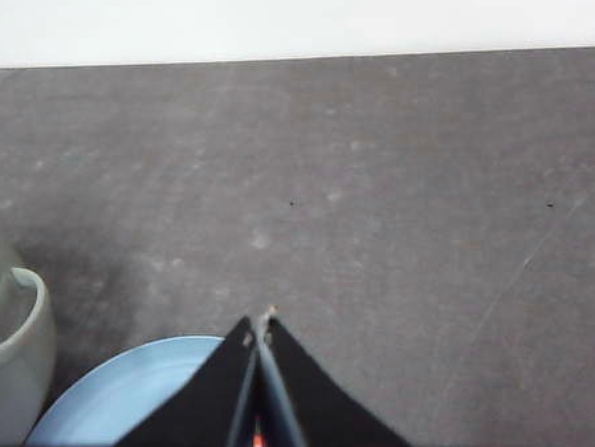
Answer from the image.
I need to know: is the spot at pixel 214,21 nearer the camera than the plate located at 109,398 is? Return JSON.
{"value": false}

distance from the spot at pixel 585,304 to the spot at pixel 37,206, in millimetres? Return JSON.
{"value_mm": 502}

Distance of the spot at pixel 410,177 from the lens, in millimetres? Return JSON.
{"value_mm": 585}

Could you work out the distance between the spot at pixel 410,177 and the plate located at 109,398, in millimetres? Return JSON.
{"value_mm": 339}

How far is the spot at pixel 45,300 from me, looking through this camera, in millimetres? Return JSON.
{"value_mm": 342}

